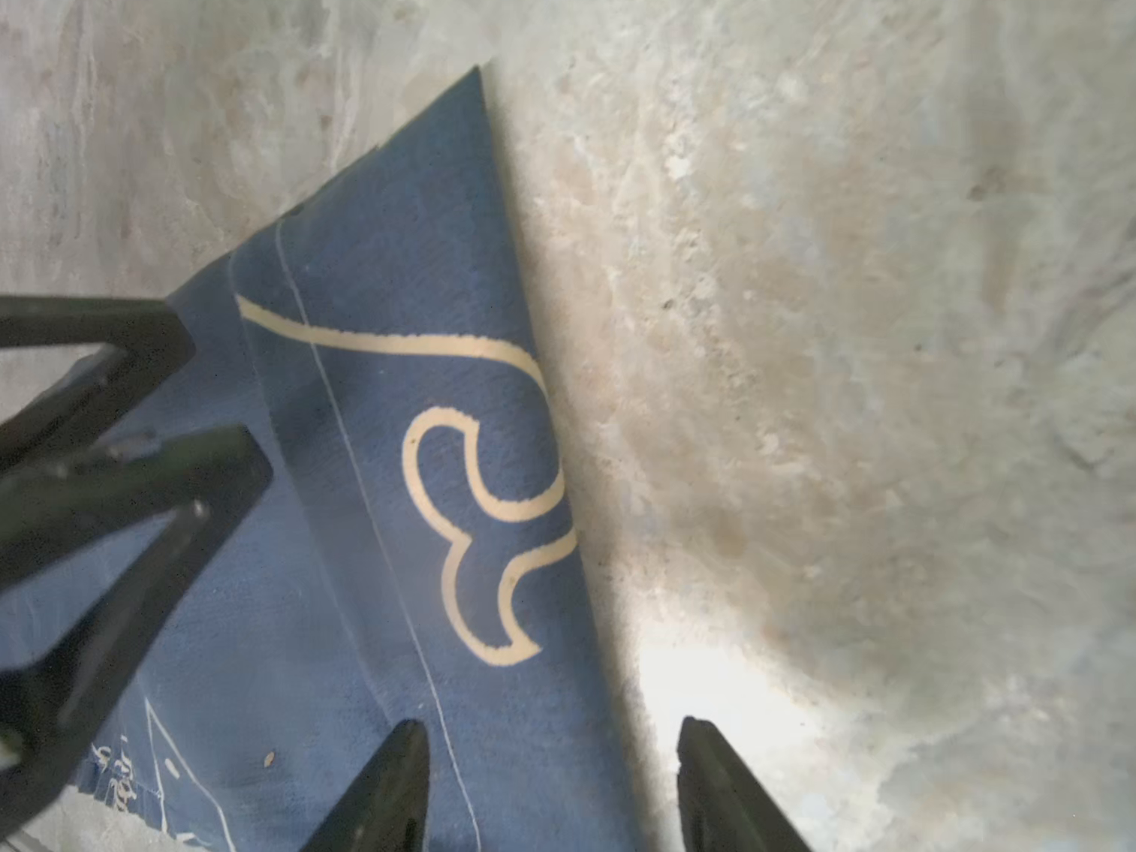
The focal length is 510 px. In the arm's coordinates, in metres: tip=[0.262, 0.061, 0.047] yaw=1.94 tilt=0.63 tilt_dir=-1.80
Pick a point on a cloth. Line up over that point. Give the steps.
Cloth: at (390, 597)
Spot straight below the gripper: (640, 639)
Error right in the picture: about -0.078 m
Error up in the picture: about -0.002 m
Picture right, in the arm's axes = (cos(yaw), sin(yaw)) = (cos(1.94), sin(1.94)) = (-0.361, 0.933)
Picture up, in the arm's axes = (-sin(yaw), cos(yaw)) = (-0.933, -0.361)
Move = error right * picture right + error up * picture up = -0.078 * (-0.361, 0.933) + (-0.002) * (-0.933, -0.361) = (0.030, -0.072) m
Target = tip + move = (0.262, 0.061) + (0.030, -0.072) = (0.292, -0.011) m
Length of the move = sqrt(0.030^2 + (-0.072)^2) = 0.078 m
Lined up before moving (within 0.02 m)? 0.078 >= 0.02, so no
